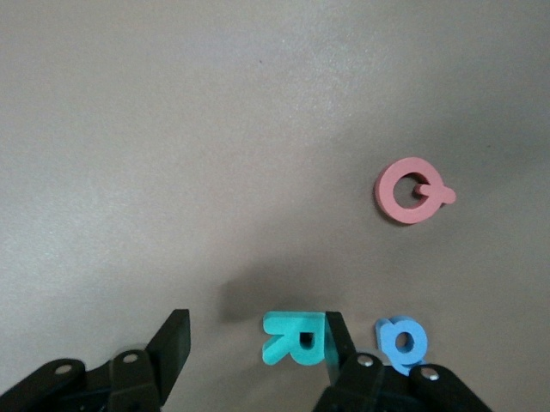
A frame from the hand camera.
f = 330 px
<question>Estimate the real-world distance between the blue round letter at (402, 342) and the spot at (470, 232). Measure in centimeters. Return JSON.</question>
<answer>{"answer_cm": 6.8}</answer>
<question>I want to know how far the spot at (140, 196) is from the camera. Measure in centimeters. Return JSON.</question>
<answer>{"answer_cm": 16.9}</answer>
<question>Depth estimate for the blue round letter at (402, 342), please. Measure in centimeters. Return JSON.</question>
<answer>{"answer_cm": 17.5}</answer>
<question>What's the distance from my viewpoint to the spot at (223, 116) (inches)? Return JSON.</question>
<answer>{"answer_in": 6.6}</answer>
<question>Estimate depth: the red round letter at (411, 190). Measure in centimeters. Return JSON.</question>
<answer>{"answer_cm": 17.1}</answer>
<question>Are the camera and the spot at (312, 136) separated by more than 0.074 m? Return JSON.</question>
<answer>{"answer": true}</answer>
